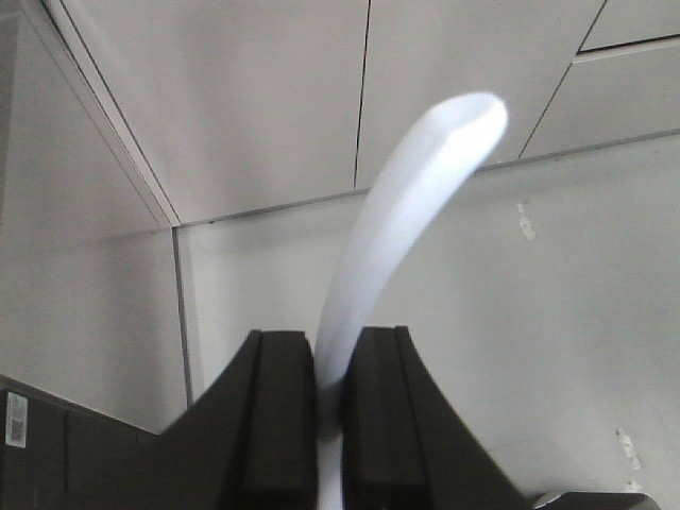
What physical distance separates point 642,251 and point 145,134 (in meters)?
1.153

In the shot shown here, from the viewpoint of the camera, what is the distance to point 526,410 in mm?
1108

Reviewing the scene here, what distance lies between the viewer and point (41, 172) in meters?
0.582

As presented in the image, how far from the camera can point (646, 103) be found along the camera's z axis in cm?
116.3

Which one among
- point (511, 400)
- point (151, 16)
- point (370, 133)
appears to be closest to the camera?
point (151, 16)

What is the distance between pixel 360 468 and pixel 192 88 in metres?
0.814

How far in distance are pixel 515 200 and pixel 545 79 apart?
40.8 centimetres

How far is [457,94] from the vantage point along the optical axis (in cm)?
97.6

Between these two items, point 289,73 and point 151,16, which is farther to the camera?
point 289,73

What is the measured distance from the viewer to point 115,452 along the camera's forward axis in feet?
2.087

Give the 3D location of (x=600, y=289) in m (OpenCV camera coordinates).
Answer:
(0.633, 0.135, 1.232)

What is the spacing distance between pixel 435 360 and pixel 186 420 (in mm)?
1132

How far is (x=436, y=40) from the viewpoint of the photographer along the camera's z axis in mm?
852

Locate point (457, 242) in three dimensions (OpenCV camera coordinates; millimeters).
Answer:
(316, 28, 1289)

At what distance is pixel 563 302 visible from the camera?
3.998ft

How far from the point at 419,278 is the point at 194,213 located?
53.6 centimetres

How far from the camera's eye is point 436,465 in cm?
7.2

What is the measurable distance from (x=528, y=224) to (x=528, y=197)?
0.081 m

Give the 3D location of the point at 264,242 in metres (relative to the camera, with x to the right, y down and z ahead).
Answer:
(-0.159, 0.028, 1.292)

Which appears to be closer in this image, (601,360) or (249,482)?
(249,482)

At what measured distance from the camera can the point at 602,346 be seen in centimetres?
117.2

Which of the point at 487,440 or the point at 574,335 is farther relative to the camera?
the point at 574,335

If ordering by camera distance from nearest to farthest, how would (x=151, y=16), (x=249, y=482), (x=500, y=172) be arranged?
(x=249, y=482)
(x=151, y=16)
(x=500, y=172)
